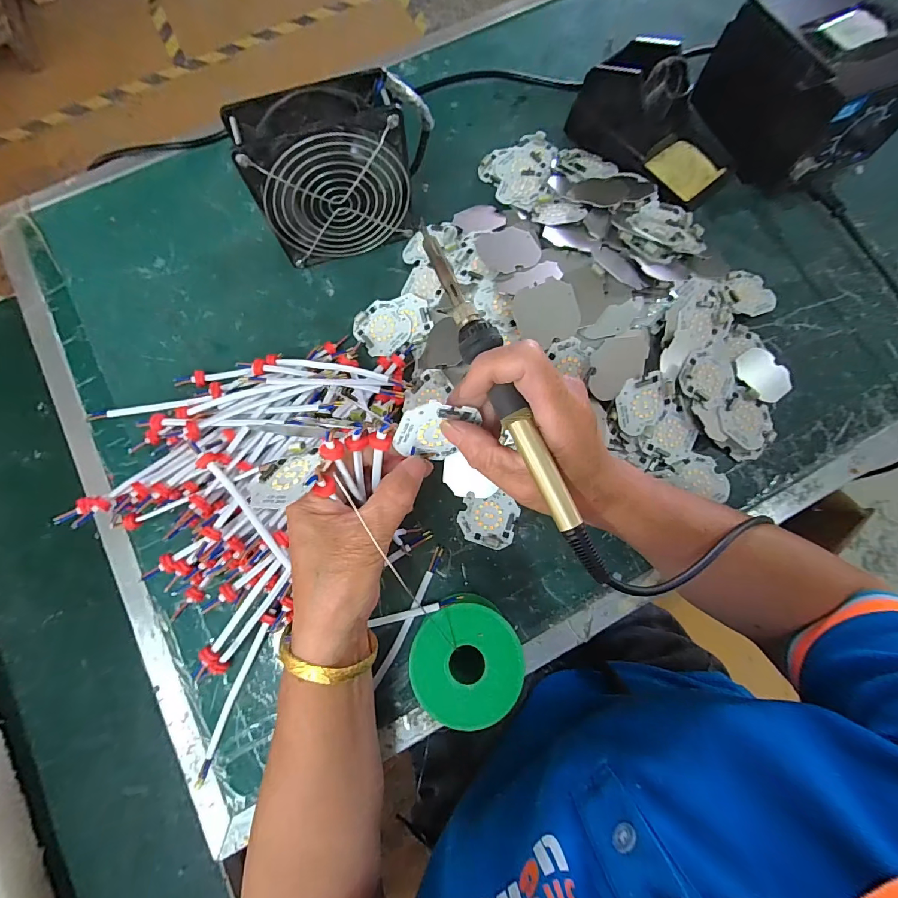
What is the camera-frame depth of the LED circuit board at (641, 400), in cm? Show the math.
Edges: (641, 378), (641, 435)
Actual size across the line of sight ≈ 4.5 cm
Size in pixels = 435 - 378 = 57 px
Focal length ≈ 400 px
Depth = focal length × actual size / size in pixels = 400 × 4.5 / 57 = 31.6 cm
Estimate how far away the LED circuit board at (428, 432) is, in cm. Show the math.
Edges: (398, 423), (482, 423)
Actual size across the line of sight ≈ 4.9 cm
Size in pixels = 482 - 398 = 84 px
Depth = focal length × actual size / size in pixels = 400 × 4.9 / 84 = 23.3 cm
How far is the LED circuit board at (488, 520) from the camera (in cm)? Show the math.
Edges: (456, 518), (518, 518)
Actual size across the line of sight ≈ 5.0 cm
Size in pixels = 518 - 456 = 62 px
Depth = focal length × actual size / size in pixels = 400 × 5.0 / 62 = 32.3 cm
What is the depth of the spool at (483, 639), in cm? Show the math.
Edges: (466, 595), (466, 732)
Actual size across the line of sight ≈ 9.3 cm
Size in pixels = 732 - 595 = 137 px
Depth = focal length × actual size / size in pixels = 400 × 9.3 / 137 = 27.2 cm
